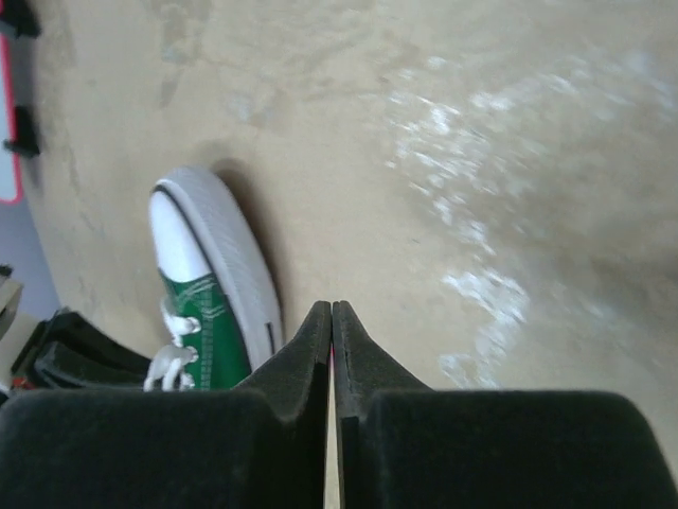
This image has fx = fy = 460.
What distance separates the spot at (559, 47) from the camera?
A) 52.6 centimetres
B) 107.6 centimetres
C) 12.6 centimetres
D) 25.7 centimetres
C) 12.6 centimetres

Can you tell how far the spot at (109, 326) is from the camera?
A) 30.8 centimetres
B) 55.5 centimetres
B) 55.5 centimetres

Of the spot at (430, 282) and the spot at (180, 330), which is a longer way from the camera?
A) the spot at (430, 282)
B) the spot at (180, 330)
B) the spot at (180, 330)

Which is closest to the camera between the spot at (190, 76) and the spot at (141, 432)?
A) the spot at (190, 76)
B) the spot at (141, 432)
B) the spot at (141, 432)

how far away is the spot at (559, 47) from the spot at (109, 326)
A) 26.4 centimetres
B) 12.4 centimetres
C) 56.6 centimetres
C) 56.6 centimetres

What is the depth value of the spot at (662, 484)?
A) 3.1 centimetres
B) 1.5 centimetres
A) 3.1 centimetres

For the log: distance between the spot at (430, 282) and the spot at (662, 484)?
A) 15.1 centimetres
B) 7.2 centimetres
A) 15.1 centimetres

